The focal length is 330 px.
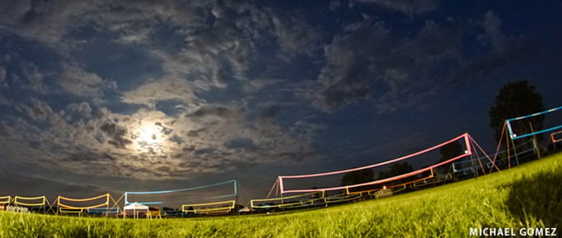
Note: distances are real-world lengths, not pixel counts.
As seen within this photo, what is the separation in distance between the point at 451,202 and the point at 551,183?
5.05 ft

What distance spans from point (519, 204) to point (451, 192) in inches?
165

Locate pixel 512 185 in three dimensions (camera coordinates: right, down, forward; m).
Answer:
(3.76, 1.08, 5.27)

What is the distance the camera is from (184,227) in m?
7.18

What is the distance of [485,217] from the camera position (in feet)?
13.1

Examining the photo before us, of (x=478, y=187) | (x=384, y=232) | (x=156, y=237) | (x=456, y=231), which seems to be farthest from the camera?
(x=478, y=187)

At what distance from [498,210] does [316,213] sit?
262 inches

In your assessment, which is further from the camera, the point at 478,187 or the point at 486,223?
the point at 478,187

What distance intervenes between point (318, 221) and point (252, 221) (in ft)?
9.58

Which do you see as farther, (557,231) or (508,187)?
(508,187)

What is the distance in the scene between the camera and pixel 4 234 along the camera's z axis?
4.96 m

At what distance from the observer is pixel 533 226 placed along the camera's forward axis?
327 centimetres

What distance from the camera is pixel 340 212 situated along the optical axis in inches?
303

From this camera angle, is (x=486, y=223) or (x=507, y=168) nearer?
(x=486, y=223)

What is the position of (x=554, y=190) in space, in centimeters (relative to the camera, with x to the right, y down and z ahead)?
(349, 91, 415)

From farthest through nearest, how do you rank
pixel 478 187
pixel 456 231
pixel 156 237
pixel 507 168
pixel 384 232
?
pixel 507 168 → pixel 478 187 → pixel 156 237 → pixel 384 232 → pixel 456 231

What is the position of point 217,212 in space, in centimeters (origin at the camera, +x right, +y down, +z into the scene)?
(-588, 868, 3034)

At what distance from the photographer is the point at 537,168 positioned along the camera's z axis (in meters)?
7.21

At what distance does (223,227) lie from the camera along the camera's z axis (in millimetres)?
7516

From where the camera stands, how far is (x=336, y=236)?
16.0ft

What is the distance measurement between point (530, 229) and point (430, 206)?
8.58 ft

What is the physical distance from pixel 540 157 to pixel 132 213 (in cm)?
3063

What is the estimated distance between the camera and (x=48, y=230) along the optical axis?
5363 mm
